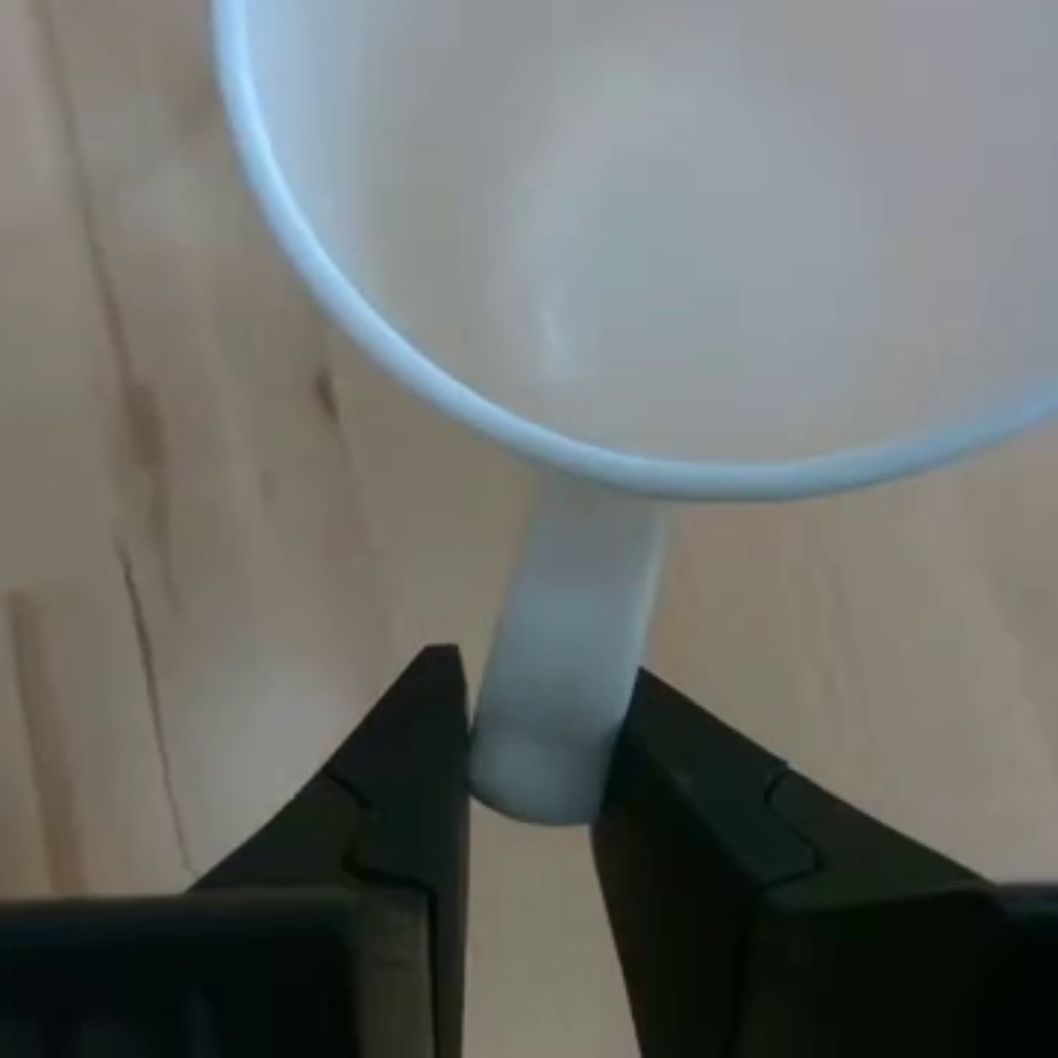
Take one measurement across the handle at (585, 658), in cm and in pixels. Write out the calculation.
Actual size ≈ 1.4 cm
Endpoints: (495, 633), (636, 673)
Apparent size = √((636 - 495)² + (673 - 633)²) = 147 px
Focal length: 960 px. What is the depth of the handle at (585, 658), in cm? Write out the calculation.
Distance = focal length × actual size / apparent size = 960 × 1.4 / 147 = 9.1 cm
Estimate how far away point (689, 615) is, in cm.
18.6
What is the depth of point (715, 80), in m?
0.127
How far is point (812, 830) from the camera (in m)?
0.068
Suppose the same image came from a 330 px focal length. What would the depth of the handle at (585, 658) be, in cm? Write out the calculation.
Distance = focal length × actual size / apparent size = 330 × 1.4 / 147 = 3.1 cm
